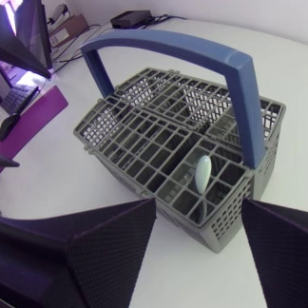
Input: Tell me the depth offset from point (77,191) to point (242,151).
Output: -231 mm.
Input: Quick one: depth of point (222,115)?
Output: 195 mm.
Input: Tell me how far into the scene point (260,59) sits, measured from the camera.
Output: 427 mm.
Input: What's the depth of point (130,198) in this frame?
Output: 329 mm.
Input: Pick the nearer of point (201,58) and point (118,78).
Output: Point (201,58).
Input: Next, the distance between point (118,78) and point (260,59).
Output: 382 mm.
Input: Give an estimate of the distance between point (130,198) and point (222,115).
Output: 197 mm.
